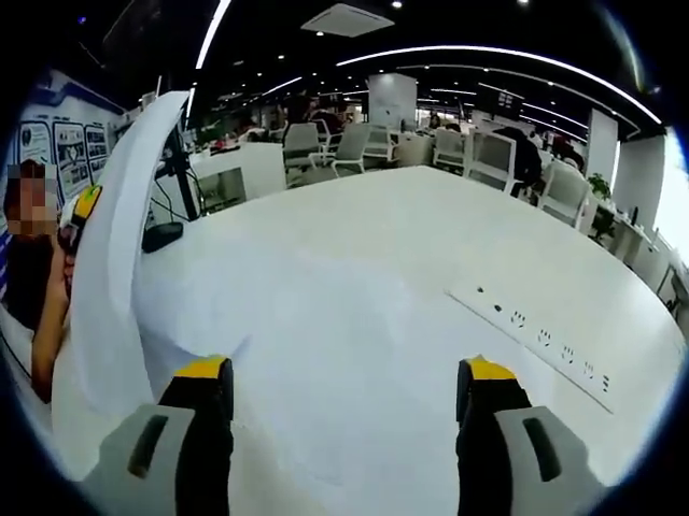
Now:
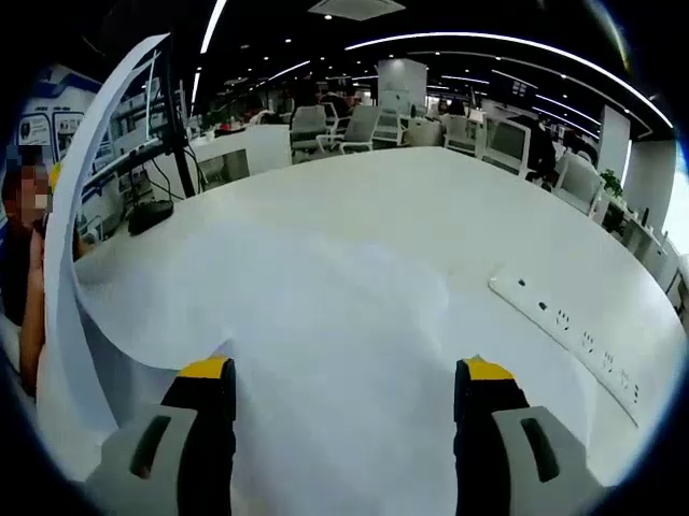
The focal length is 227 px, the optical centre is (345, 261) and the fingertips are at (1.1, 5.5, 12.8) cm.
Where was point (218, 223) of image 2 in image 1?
[223, 243]
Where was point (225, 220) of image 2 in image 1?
[229, 241]
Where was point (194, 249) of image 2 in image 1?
[206, 268]
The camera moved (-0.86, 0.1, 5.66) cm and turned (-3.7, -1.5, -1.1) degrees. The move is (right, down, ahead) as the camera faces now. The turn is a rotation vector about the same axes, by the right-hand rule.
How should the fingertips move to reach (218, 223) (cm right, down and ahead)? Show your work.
In image 1: (223, 243)
Lens distortion: too large to triangulate
Depth ≈ 27.8 cm
Right of the camera ≈ -17.7 cm
Down from the camera ≈ -5.3 cm
Offset = (right, down, depth) − fingertips = (-17.7, -5.3, 27.8) − (1.1, 5.5, 12.8) = (-18.8, -10.8, 15.0) cm
Is that point where the fingertips would close? no
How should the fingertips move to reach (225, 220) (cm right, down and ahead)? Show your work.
In image 1: (229, 241)
Lens distortion: too large to triangulate
Depth ≈ 28.0 cm
Right of the camera ≈ -16.6 cm
Down from the camera ≈ -5.6 cm
Offset = (right, down, depth) − fingertips = (-16.6, -5.6, 28.0) − (1.1, 5.5, 12.8) = (-17.7, -11.1, 15.2) cm
Is that point where the fingertips would close? no
